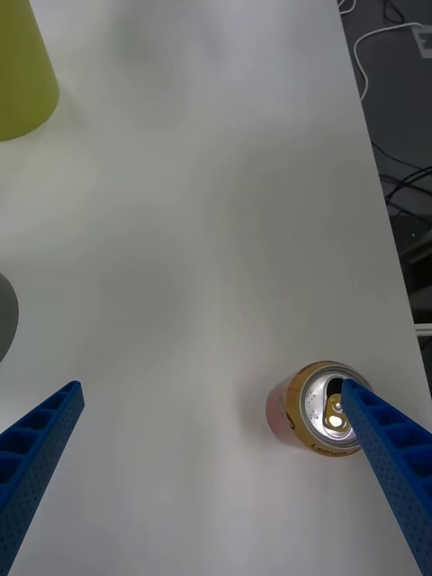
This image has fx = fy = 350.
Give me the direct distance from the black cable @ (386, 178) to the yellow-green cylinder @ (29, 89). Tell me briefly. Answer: 138.0 centimetres or so.
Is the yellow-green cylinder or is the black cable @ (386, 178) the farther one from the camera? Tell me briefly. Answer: Looks like the black cable.
